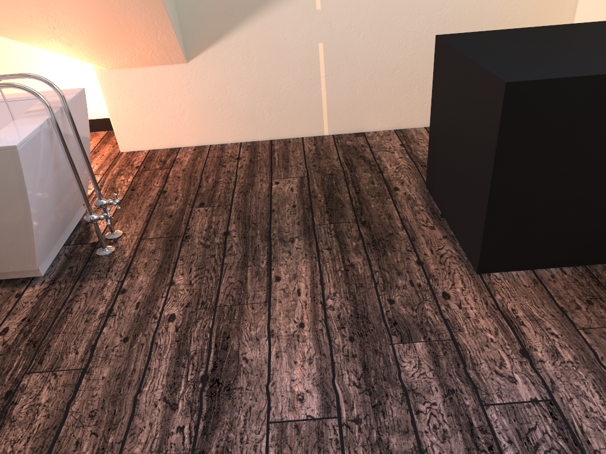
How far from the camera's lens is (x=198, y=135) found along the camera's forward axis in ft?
11.8

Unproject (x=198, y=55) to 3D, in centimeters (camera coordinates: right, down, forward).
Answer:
(-66, -121, 331)

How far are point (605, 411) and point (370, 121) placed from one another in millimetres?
2515

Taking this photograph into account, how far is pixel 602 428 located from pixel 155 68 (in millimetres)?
3067

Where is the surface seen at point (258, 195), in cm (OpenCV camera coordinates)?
(-25, -29, 290)

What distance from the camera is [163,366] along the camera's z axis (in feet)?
5.94

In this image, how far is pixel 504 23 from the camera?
10.8 feet

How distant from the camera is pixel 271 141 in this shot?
11.9 ft

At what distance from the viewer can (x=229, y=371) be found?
5.80 ft

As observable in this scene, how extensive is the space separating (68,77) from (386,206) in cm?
268

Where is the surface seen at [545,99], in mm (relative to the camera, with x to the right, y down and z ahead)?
(783, -480, 1695)

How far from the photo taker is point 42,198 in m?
2.12

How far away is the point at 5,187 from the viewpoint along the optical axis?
1.94m

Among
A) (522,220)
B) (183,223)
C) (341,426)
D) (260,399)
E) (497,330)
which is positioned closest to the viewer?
(341,426)

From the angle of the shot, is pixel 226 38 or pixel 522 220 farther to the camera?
pixel 226 38

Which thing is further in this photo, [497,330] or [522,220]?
[522,220]

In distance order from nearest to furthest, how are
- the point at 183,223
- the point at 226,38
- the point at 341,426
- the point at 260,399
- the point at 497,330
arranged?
the point at 341,426 → the point at 260,399 → the point at 497,330 → the point at 183,223 → the point at 226,38

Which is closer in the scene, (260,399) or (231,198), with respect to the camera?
(260,399)

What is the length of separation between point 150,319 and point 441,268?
1.19m

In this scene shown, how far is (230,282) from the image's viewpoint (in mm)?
2201

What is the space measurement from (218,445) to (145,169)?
225 cm

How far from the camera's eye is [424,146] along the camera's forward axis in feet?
11.0

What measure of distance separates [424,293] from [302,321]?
0.49 m
